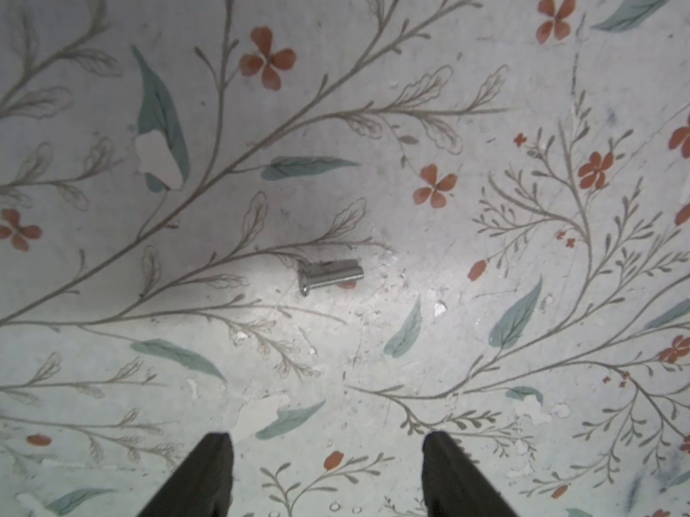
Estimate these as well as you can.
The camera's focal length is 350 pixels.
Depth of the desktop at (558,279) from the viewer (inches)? Approx. 5.4 inches.
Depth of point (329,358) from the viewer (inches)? Approx. 5.3 inches.
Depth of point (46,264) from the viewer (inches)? Approx. 4.0 inches.
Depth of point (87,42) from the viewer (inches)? Approx. 3.3 inches.
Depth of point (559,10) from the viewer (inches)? Approx. 3.9 inches.
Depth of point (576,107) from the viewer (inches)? Approx. 4.4 inches.
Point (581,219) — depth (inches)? Approx. 5.0 inches.
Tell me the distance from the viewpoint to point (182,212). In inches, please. Approx. 4.1 inches.
